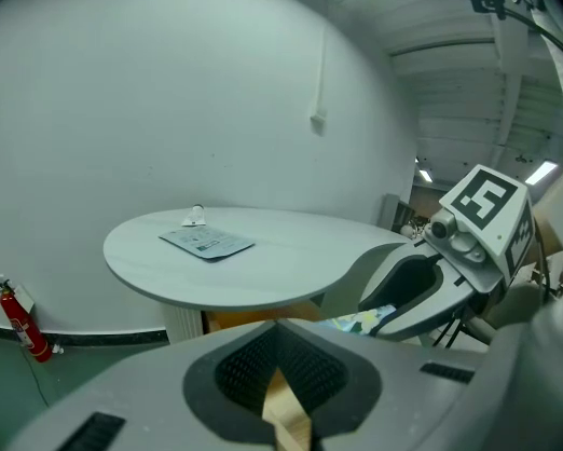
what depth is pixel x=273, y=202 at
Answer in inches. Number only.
33.7

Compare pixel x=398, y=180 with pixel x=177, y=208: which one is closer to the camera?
pixel x=177, y=208

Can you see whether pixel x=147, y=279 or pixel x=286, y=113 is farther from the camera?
pixel x=286, y=113

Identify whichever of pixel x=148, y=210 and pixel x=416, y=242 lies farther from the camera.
pixel x=148, y=210

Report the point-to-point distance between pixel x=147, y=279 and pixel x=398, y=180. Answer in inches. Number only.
88.7

